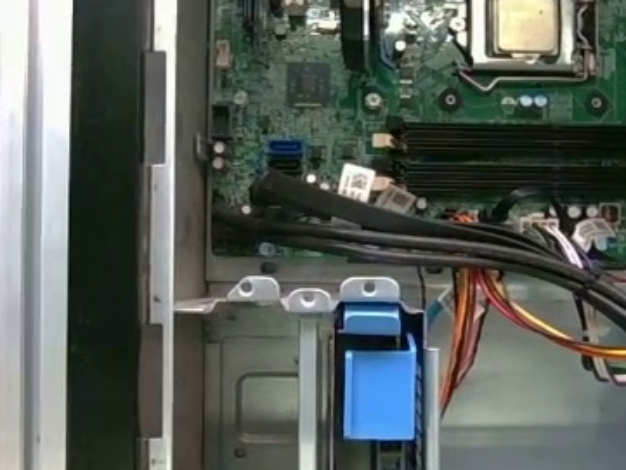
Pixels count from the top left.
more distant of the spot at pixel [250, 313] / the disk near [378, 387] = The spot at pixel [250, 313].
the spot at pixel [169, 165] distance to camera = 0.197 m.
the spot at pixel [602, 160] camera depth = 0.335 m.
the spot at pixel [169, 165] distance from the disk near [378, 387] = 0.087 m.
closest between the spot at pixel [540, 326] and the spot at pixel [472, 203] = The spot at pixel [540, 326].
